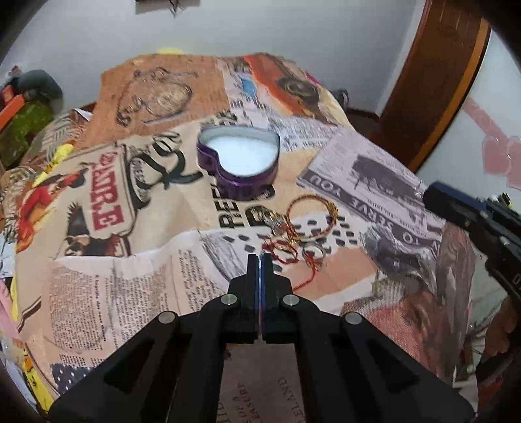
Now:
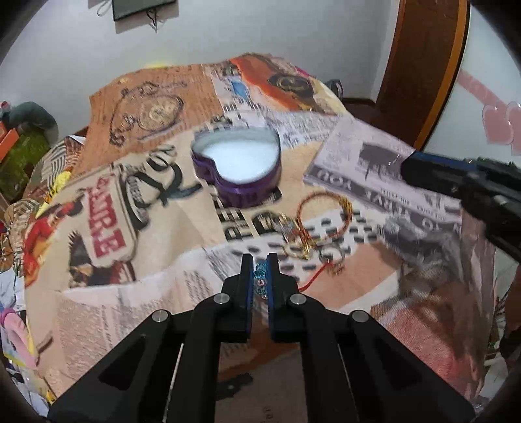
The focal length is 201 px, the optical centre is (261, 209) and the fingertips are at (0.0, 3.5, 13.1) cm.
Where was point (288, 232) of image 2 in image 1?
[277, 226]
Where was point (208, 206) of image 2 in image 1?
[207, 194]
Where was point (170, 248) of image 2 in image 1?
[167, 228]
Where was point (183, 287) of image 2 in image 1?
[176, 264]
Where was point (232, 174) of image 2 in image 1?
[232, 168]
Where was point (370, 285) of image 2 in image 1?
[346, 284]
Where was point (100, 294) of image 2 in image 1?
[94, 264]
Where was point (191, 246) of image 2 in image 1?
[187, 228]
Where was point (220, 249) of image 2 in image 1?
[214, 233]
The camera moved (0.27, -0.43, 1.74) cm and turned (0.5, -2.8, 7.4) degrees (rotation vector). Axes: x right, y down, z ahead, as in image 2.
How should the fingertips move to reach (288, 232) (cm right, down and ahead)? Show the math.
Match in image 1: (277, 226)
Lens distortion: small
Without the rotation = (277, 226) rotated by (-0.5, 2.8, -7.4) degrees = (289, 225)
Disparity in y = 225 - 232 = -7 px, too small to triangulate
Depth ~ 17.5 cm
Right of the camera = (x - centre x) * depth / focal length = (288 - 261) * 17.5 / 201 = 2.4 cm
Down from the camera = (y - centre y) * depth / focal length = (232 - 209) * 17.5 / 201 = 2.0 cm
Offset = (right, down, depth) - fingertips = (2.4, 2.0, 17.5) - (0.0, 3.5, 13.1) = (2.4, -1.5, 4.4) cm
If I closed now, would that point be between the fingertips? no
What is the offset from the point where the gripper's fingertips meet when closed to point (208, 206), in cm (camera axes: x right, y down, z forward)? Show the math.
Match in image 1: (207, 194)
Lens distortion: small
Without the rotation = (207, 194) rotated by (-0.5, 2.8, -7.4) degrees = (216, 202)
Disparity in x = 216 - 208 = 8 px, too small to triangulate
Depth ~ 18.4 cm
Right of the camera = (x - centre x) * depth / focal length = (208 - 261) * 18.4 / 201 = -4.9 cm
Down from the camera = (y - centre y) * depth / focal length = (206 - 209) * 18.4 / 201 = -0.3 cm
Offset = (right, down, depth) - fingertips = (-4.9, -0.3, 18.4) - (0.0, 3.5, 13.1) = (-4.9, -3.8, 5.3) cm
If I closed now, would that point be between the fingertips? no
